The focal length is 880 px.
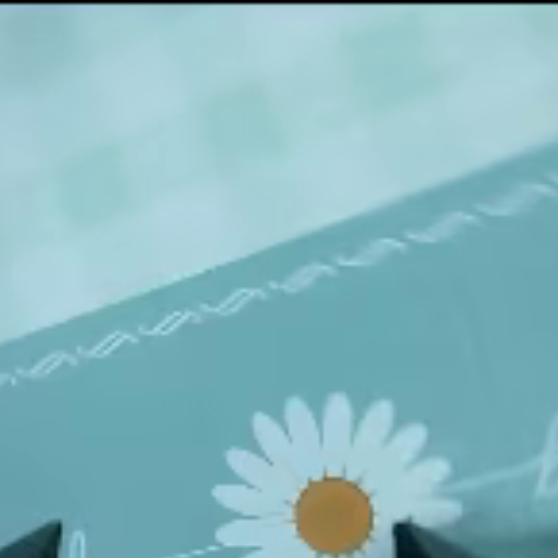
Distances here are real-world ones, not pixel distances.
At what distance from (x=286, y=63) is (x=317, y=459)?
0.200 m

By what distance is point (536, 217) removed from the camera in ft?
1.428

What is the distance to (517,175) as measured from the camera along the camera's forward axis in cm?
43.8

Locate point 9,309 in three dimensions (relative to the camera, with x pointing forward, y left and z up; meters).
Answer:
(0.469, 0.145, -0.016)

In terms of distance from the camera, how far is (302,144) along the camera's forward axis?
45.3 centimetres

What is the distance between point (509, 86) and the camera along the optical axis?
440 mm

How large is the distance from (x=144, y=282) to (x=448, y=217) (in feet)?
0.514

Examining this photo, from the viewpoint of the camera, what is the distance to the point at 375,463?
43.8cm

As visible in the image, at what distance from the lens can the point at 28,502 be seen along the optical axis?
0.460 m

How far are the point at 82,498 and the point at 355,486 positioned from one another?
0.145m

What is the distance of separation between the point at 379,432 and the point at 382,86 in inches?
6.71

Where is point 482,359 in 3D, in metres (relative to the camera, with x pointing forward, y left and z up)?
(0.435, -0.099, -0.040)

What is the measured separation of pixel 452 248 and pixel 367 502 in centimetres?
13.2

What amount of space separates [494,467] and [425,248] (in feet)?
0.369

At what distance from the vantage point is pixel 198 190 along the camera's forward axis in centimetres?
45.9

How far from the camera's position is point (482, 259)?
0.438 m

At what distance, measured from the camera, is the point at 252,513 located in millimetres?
445

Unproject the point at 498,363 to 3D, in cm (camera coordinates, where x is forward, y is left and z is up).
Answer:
(43.4, -10.6, -4.1)
